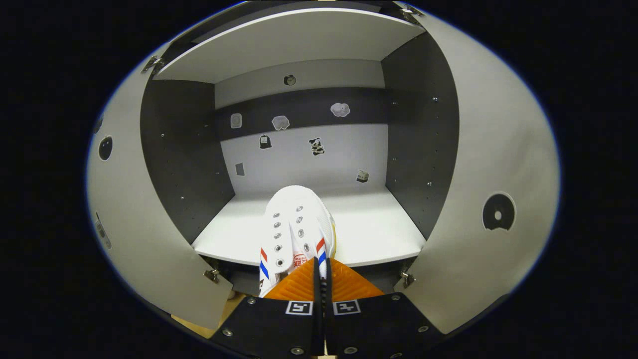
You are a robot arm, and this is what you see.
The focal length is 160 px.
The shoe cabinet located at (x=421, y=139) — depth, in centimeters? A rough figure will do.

24

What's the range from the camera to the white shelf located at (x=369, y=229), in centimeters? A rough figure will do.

29

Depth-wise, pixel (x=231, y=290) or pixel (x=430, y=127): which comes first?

pixel (x=430, y=127)

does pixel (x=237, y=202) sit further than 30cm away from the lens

Yes.

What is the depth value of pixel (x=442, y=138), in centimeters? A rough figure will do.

17

